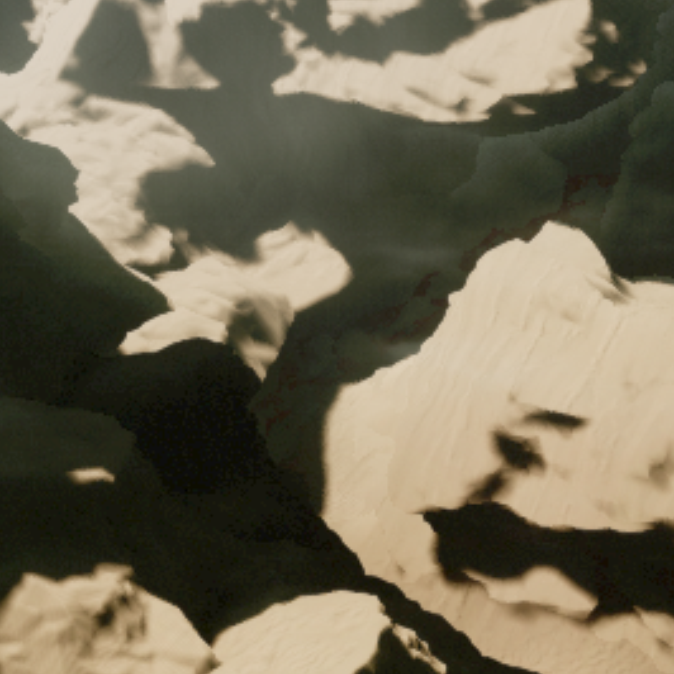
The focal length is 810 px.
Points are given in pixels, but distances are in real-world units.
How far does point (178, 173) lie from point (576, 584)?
112 feet

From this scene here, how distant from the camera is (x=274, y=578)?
20317mm

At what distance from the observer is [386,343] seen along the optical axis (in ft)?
161

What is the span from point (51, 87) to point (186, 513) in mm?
38864

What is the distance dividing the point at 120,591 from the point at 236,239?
35.8 m

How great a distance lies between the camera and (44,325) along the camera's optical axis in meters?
27.4

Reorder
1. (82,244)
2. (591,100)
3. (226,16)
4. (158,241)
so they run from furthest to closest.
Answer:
1. (226,16)
2. (158,241)
3. (591,100)
4. (82,244)

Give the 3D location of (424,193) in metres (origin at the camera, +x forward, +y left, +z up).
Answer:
(53.89, -5.82, 8.94)

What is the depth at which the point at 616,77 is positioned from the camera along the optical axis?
4166 cm

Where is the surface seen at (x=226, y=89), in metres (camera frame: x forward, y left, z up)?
(53.58, 6.76, 15.13)

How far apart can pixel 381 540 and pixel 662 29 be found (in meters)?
54.2

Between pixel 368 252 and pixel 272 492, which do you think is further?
pixel 368 252

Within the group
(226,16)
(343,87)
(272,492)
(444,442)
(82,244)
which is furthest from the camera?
(226,16)

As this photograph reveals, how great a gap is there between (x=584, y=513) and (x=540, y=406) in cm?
447

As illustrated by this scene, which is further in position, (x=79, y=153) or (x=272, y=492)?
(x=79, y=153)

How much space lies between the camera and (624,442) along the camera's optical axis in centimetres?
2849

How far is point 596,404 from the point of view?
30129 millimetres

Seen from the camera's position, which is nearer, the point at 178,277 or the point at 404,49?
the point at 178,277

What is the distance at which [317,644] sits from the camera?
1595 cm

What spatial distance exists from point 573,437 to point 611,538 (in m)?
4.05

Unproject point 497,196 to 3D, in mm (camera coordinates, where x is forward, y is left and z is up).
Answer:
(58654, -11557, 9608)

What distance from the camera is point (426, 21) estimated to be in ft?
154

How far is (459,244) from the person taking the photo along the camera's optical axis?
57611 mm
